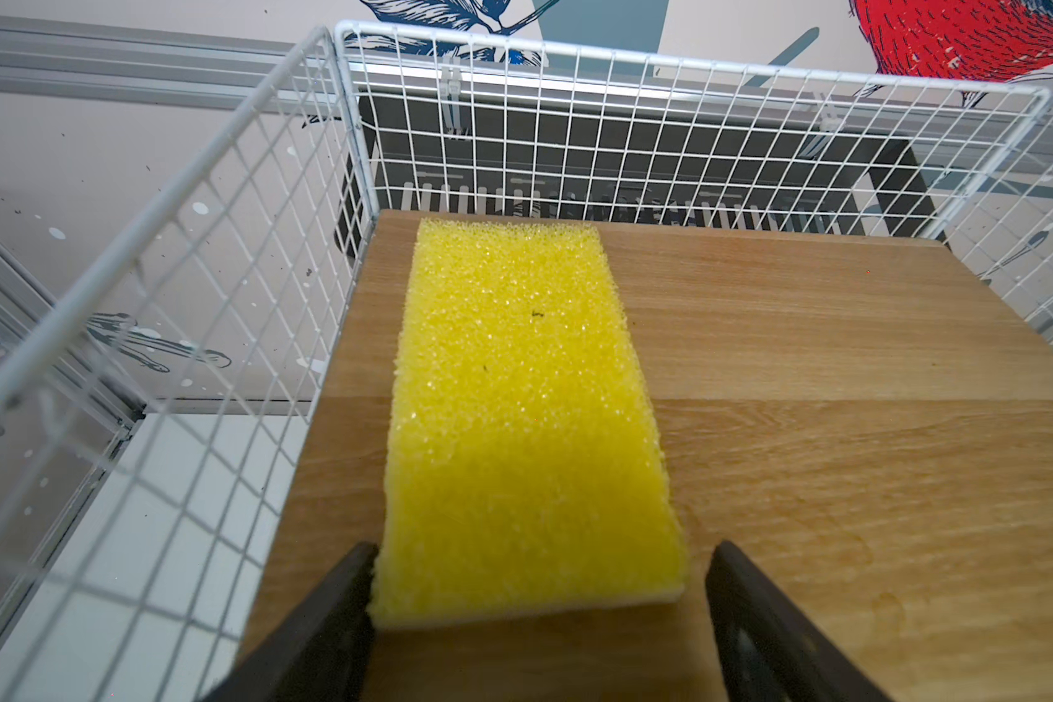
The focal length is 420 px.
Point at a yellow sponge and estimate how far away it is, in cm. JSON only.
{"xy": [520, 408], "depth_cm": 10.7}
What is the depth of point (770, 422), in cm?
13.9
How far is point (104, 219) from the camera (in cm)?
40.2
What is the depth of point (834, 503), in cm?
12.3
